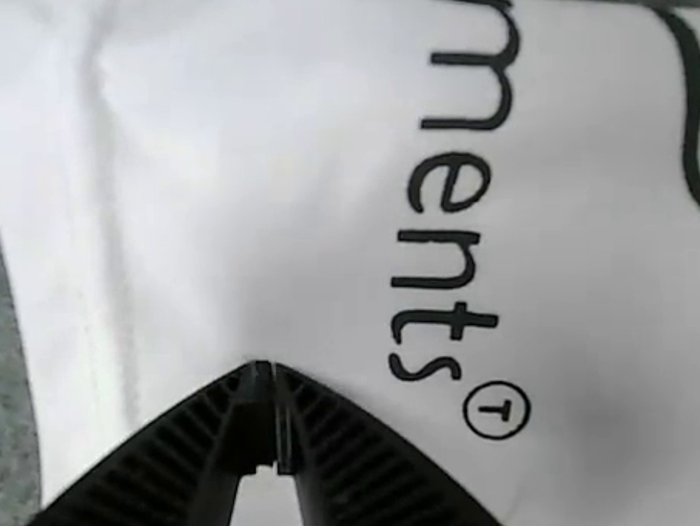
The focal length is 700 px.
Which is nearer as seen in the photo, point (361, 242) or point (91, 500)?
point (91, 500)

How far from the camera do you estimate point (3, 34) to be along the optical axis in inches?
4.00

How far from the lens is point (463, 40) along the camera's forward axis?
0.105 meters

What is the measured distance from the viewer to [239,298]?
118 mm

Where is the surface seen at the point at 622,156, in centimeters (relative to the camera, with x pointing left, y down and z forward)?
(-4.3, -1.7, 11.4)

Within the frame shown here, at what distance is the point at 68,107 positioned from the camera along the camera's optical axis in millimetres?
103

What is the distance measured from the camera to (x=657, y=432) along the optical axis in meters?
0.130

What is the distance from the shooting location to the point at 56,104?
0.103 m

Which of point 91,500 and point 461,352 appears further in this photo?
point 461,352

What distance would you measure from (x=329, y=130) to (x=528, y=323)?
48 mm

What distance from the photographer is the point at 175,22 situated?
0.340 ft

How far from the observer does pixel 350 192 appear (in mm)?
112

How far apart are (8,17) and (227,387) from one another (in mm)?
66

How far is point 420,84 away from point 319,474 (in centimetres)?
5.9

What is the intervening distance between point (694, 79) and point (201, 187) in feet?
0.254

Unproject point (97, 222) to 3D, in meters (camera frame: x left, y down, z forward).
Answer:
(0.040, -0.006, 0.110)

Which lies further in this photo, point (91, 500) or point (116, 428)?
point (116, 428)

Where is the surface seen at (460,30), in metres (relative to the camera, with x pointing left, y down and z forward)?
(-0.016, -0.034, 0.105)

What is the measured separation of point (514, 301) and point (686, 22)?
0.163ft

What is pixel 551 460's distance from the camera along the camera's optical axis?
13.1 centimetres
